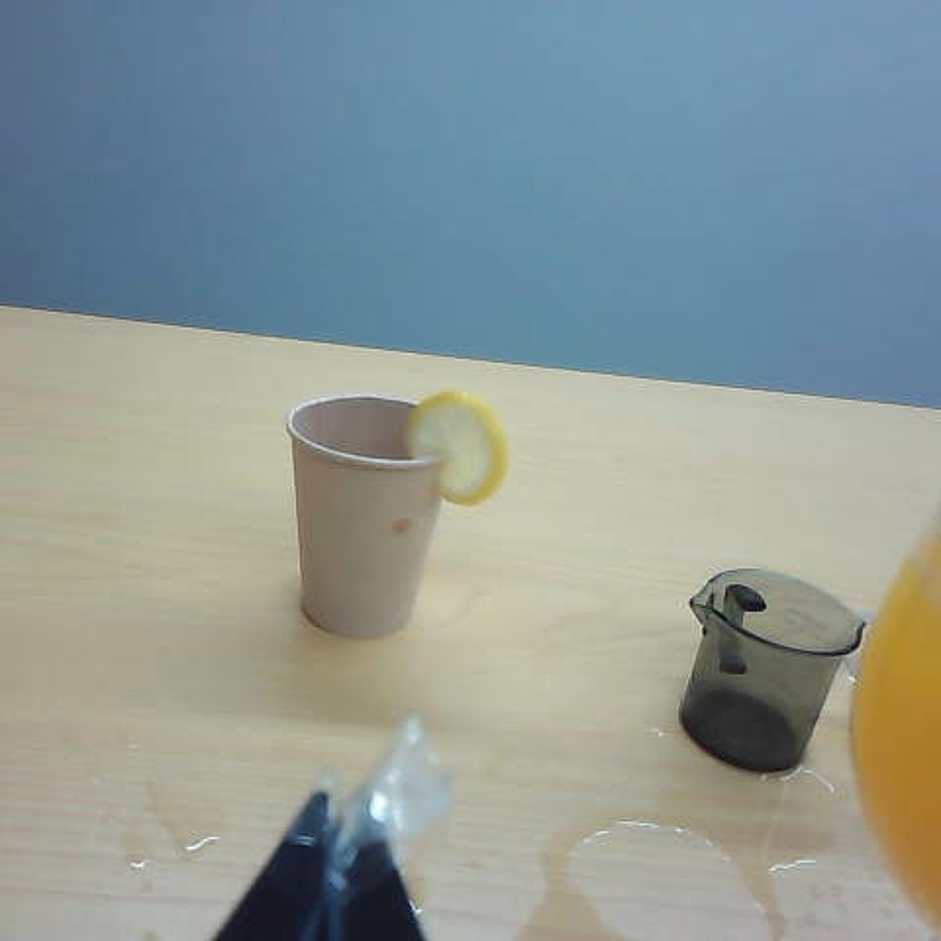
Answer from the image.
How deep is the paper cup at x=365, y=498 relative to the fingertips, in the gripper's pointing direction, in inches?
I'd say 9.8 in.
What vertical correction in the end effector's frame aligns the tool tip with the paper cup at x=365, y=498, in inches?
It's 4.2 in down.
